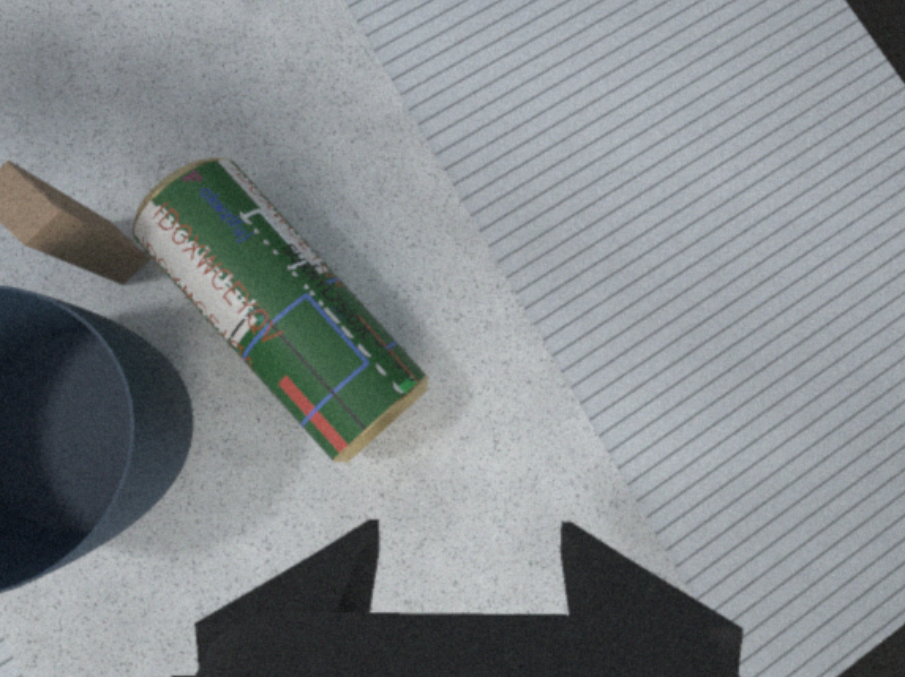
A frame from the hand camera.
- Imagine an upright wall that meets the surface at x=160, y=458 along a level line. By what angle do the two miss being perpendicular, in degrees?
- 88°
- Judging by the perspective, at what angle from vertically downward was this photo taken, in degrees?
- 6°
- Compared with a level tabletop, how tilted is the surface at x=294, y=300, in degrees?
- 14°
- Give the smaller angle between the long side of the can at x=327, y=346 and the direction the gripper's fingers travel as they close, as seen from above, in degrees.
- 47°
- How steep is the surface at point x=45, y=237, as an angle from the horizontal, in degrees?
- 89°
